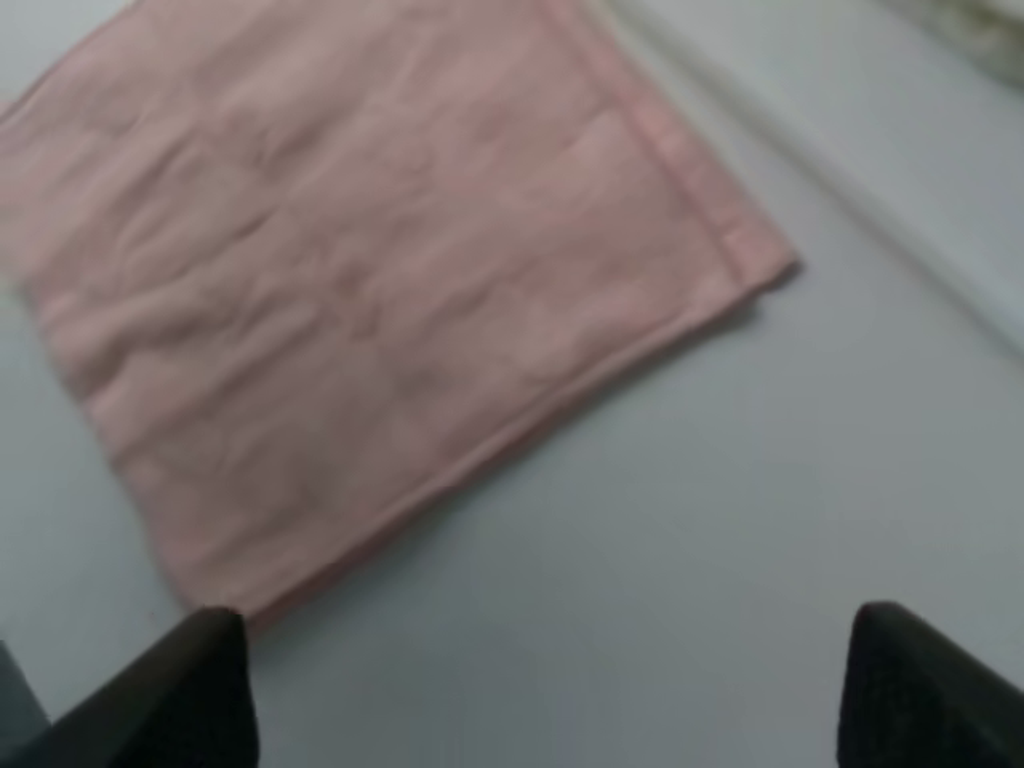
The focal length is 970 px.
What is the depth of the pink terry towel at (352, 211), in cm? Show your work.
Physical span ≈ 23.2 cm
Edges: (77, 399), (606, 38)
Span in the image = √((606 − 77)² + (399 − 38)²) = 640 px
Depth = focal length × physical span / span in the image = 970 × 23.2 / 640 = 35.2 cm
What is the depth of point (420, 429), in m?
0.328
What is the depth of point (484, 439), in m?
0.320
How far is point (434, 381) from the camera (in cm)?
32.9
